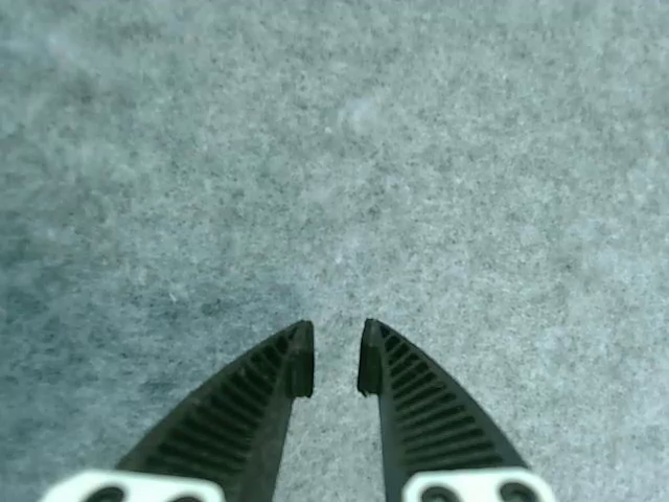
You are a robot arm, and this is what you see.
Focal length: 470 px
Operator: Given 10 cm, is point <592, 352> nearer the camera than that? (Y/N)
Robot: N.
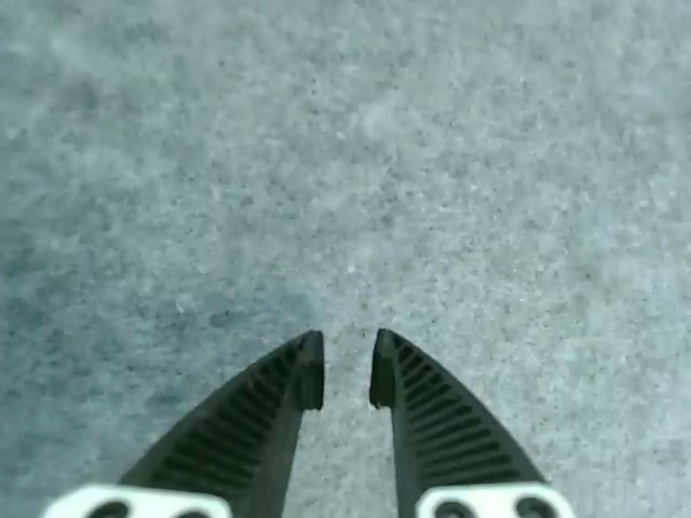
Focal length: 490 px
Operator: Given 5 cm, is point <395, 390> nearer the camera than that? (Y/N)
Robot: N.
